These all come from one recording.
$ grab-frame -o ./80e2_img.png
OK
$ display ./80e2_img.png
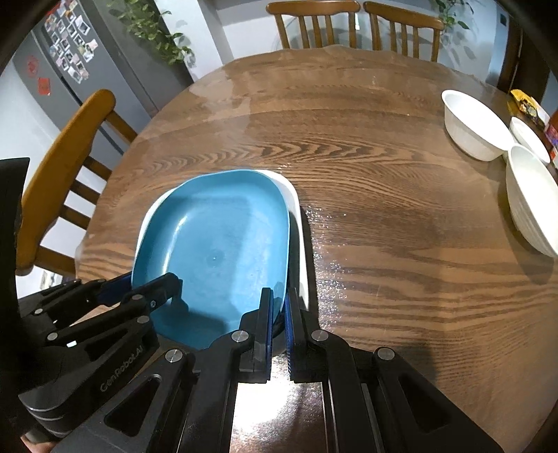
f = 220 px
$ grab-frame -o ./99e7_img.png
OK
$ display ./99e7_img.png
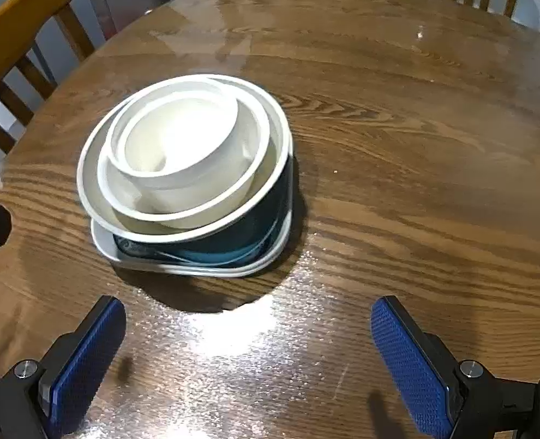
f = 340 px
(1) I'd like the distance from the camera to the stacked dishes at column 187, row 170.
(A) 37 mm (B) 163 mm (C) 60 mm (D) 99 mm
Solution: B
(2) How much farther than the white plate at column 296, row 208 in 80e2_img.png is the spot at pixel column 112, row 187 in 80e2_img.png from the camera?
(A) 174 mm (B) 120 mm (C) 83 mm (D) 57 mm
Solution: B
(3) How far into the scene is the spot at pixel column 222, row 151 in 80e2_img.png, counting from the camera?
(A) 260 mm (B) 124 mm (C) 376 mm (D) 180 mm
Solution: A
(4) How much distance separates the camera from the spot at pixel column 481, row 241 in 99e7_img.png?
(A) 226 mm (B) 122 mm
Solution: A
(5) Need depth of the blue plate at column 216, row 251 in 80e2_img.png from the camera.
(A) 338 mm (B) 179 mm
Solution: B
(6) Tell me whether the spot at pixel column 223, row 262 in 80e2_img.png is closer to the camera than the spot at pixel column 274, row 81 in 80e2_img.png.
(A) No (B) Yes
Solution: B
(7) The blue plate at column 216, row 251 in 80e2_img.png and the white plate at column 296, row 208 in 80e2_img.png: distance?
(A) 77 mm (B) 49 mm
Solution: A
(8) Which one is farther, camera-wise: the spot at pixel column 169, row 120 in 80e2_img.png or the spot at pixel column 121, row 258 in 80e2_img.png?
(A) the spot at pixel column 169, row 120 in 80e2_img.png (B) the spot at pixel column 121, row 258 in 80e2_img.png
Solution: A
